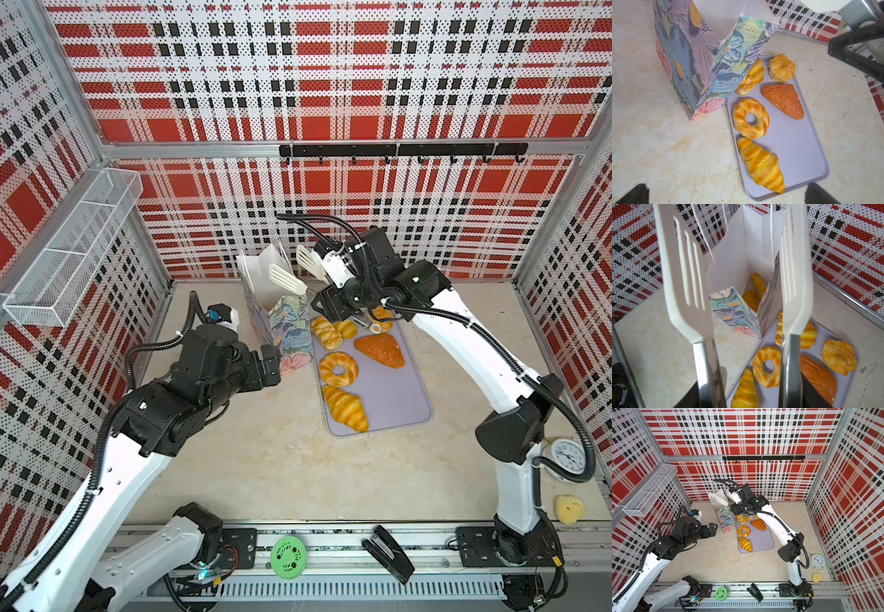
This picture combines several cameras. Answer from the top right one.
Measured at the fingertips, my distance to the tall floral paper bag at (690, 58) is 7.7 in.
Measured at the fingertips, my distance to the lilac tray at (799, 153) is 16.9 in.
